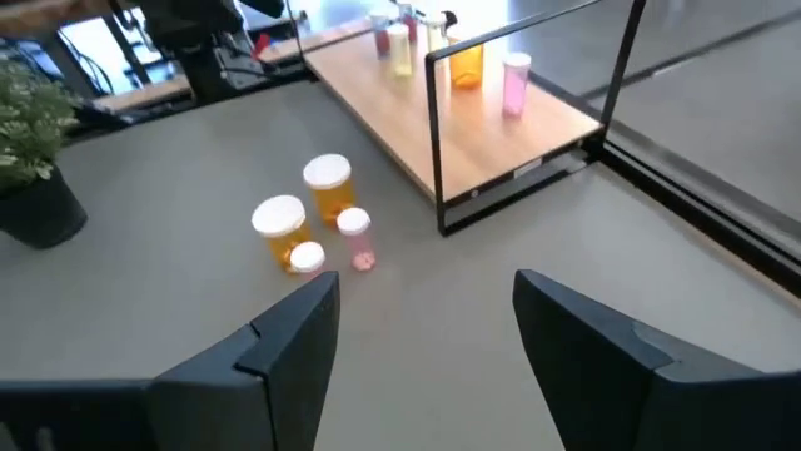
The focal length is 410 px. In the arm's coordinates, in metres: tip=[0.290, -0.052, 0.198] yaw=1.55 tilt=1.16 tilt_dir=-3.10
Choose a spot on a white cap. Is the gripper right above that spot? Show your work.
White cap: pixel (307, 258)
Spot straight below the gripper: below the image
Offset right in the image ≈ -0.101 m
Offset up in the image ≈ 0.140 m
Image right, in the arm's axes = (cos(yaw), sin(yaw)) = (cos(1.55), sin(1.55)) = (0.021, 1.000)
Image up, in the arm's axes = (-sin(yaw), cos(yaw)) = (-1.000, 0.021)
Move = offset right * image right + offset up * image up = -0.101 * (0.021, 1.000) + 0.140 * (-1.000, 0.021) = (-0.142, -0.098) m
New position = tip + move = (0.290, -0.052) + (-0.142, -0.098) = (0.148, -0.150) m
Length of the move = sqrt((-0.142)^2 + (-0.098)^2) = 0.173 m
Lined up (within 0.02 m)? 0.173 >= 0.02, so no
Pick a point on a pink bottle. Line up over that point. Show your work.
Pink bottle: pixel (513, 82)
Spot straight below the gripper: below the image
Offset right in the image ≈ 0.090 m
Offset up in the image ≈ 0.335 m
Image right, in the arm's axes = (cos(yaw), sin(yaw)) = (cos(1.55), sin(1.55)) = (0.021, 1.000)
Image up, in the arm's axes = (-sin(yaw), cos(yaw)) = (-1.000, 0.021)
Move = offset right * image right + offset up * image up = 0.090 * (0.021, 1.000) + 0.335 * (-1.000, 0.021) = (-0.333, 0.097) m
New position = tip + move = (0.290, -0.052) + (-0.333, 0.097) = (-0.043, 0.045) m
Length of the move = sqrt((-0.333)^2 + 0.097^2) = 0.347 m
Lined up before moving (within 0.02 m)? 0.347 >= 0.02, so no
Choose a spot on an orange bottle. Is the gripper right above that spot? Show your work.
Orange bottle: pixel (466, 62)
Spot straight below the gripper: below the image
Offset right in the image ≈ 0.050 m
Offset up in the image ≈ 0.409 m
Image right, in the arm's axes = (cos(yaw), sin(yaw)) = (cos(1.55), sin(1.55)) = (0.021, 1.000)
Image up, in the arm's axes = (-sin(yaw), cos(yaw)) = (-1.000, 0.021)
Move = offset right * image right + offset up * image up = 0.050 * (0.021, 1.000) + 0.409 * (-1.000, 0.021) = (-0.408, 0.059) m
New position = tip + move = (0.290, -0.052) + (-0.408, 0.059) = (-0.118, 0.007) m
Length of the move = sqrt((-0.408)^2 + 0.059^2) = 0.412 m
Lined up (within 0.02 m)? 0.412 >= 0.02, so no
